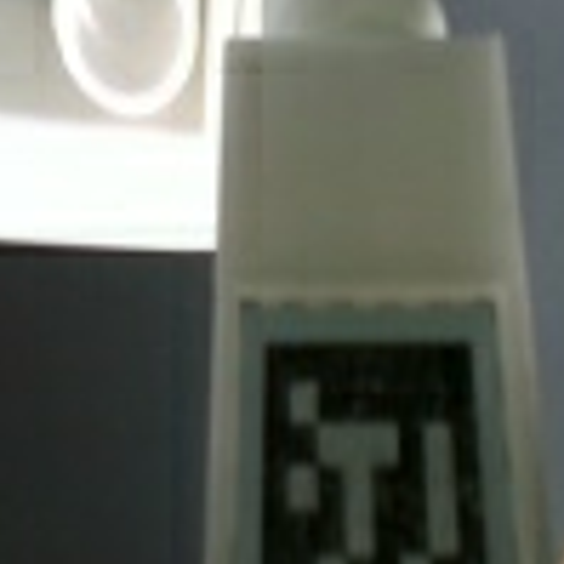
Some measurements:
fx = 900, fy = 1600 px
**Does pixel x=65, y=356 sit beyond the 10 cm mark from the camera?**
Yes

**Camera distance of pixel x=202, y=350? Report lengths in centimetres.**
Somewhere near 31.4 cm.

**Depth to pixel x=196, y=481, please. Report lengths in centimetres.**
Close to 34.9 cm.

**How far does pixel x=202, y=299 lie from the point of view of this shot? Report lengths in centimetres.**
Estimated at 30.1 cm.

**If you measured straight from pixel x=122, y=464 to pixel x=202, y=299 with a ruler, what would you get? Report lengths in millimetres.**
63 mm

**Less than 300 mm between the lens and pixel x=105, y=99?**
Yes

